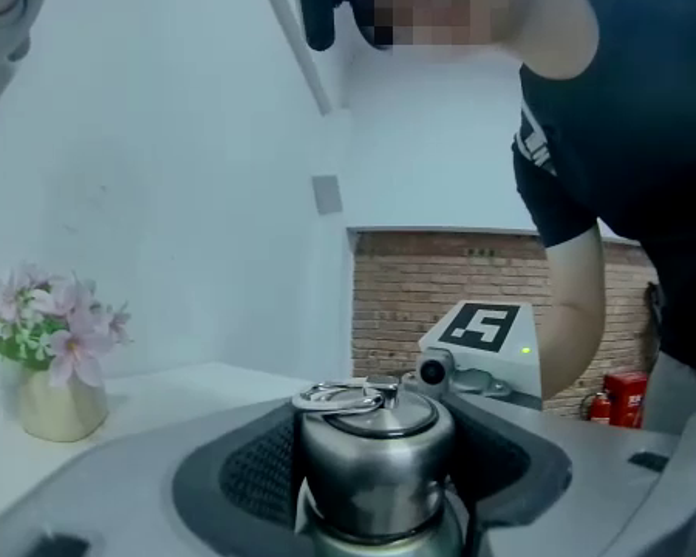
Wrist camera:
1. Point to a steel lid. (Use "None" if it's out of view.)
(371, 454)
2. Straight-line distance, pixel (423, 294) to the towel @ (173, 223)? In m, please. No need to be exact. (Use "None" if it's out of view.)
None
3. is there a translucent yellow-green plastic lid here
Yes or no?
No
